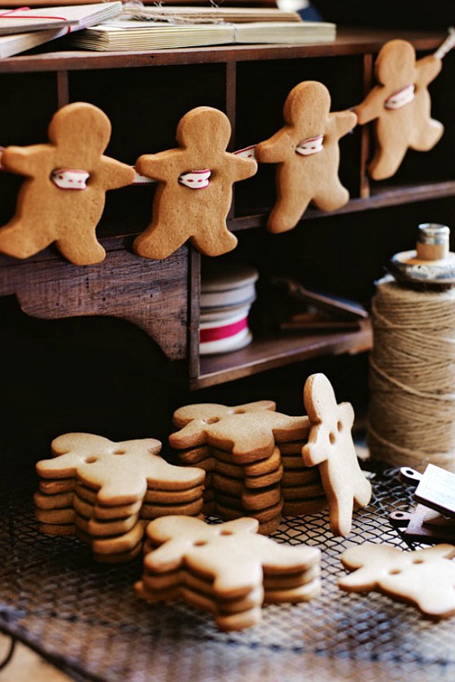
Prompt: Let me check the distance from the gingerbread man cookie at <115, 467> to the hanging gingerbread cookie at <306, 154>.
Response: 23.8 cm

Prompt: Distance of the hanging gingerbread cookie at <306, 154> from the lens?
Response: 95.0 cm

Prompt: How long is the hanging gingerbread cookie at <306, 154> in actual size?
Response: 9.4 cm

